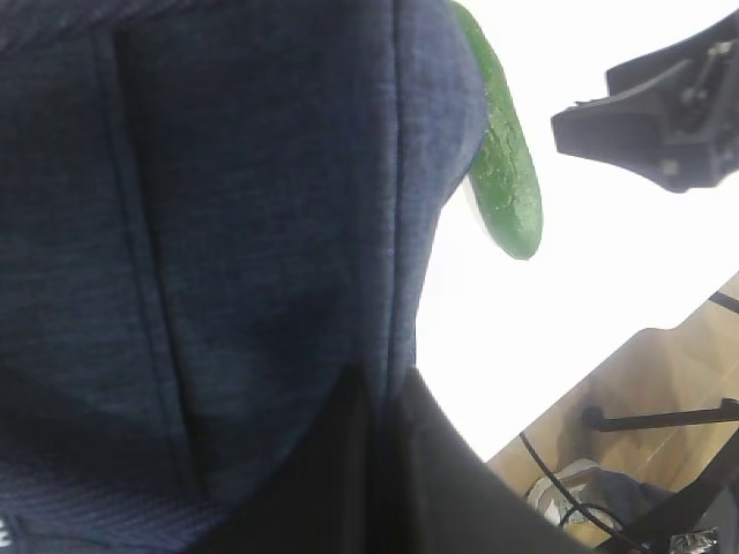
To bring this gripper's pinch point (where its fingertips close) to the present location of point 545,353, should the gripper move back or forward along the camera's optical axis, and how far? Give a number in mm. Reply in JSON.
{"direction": "forward", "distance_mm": 328}

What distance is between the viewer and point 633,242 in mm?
495

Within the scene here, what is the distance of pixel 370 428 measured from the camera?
0.098m

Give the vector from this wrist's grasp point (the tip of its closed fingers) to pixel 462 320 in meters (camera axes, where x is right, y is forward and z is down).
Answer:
(0.063, 0.279, 0.012)

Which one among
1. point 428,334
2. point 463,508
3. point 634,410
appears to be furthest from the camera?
point 634,410

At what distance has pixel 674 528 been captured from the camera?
1.847ft

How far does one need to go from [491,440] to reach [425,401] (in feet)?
1.155

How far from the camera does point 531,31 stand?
412mm

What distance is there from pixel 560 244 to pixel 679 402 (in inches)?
71.10

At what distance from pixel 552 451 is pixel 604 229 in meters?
1.331

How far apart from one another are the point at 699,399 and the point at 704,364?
127 mm

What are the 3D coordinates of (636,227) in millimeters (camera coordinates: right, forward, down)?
(232, 496, -26)

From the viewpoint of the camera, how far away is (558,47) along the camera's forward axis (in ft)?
1.402

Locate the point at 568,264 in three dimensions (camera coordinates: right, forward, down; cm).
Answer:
(15.9, 45.5, 0.5)

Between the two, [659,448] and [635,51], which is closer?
[635,51]

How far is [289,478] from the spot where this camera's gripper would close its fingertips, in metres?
0.045

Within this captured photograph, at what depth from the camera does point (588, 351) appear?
47.5 cm

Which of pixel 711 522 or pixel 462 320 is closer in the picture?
pixel 462 320

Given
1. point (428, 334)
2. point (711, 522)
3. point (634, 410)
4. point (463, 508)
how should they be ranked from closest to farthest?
point (463, 508) < point (428, 334) < point (711, 522) < point (634, 410)

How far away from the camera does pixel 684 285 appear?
53.8 cm

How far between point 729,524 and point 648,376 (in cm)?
136.2

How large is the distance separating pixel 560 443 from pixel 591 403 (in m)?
0.159

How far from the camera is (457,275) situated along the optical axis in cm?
39.4

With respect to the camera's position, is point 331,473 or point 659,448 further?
point 659,448

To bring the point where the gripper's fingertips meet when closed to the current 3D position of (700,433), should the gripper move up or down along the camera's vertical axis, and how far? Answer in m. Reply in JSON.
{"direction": "down", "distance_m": 0.584}

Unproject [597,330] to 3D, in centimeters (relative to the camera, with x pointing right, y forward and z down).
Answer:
(19.1, 47.9, 6.1)

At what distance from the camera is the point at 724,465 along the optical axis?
58.5 centimetres
